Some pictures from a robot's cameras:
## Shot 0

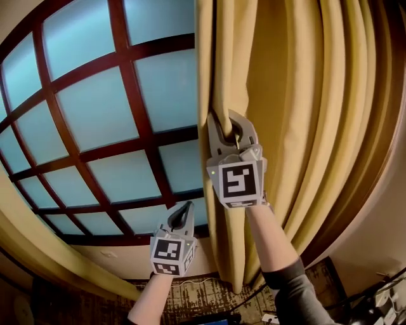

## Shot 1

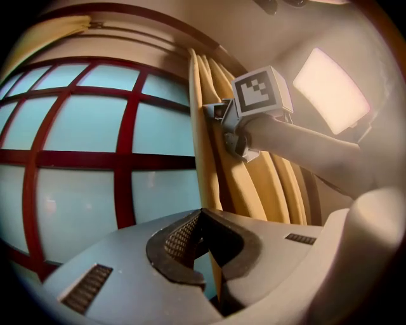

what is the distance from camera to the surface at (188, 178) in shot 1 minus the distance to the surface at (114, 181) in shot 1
The distance from the camera to the surface at (188, 178) in shot 1 minus the distance to the surface at (114, 181) in shot 1 comes out to 113 mm.
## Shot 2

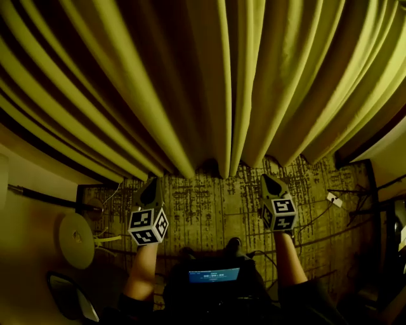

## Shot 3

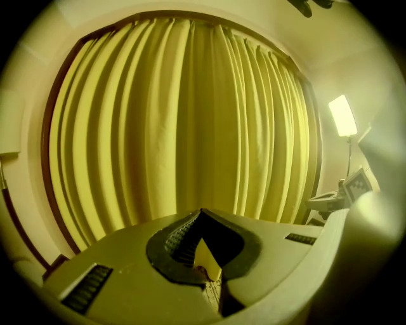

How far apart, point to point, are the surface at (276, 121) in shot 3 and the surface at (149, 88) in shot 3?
Going straight from the surface at (276, 121) in shot 3 to the surface at (149, 88) in shot 3 covers 931 mm.
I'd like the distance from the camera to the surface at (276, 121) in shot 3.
In camera coordinates, the surface at (276, 121) in shot 3 has a depth of 662 mm.
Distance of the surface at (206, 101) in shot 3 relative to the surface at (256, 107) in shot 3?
The direct distance between the surface at (256, 107) in shot 3 and the surface at (206, 101) in shot 3 works out to 355 mm.
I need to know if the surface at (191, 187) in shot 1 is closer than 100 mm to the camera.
no
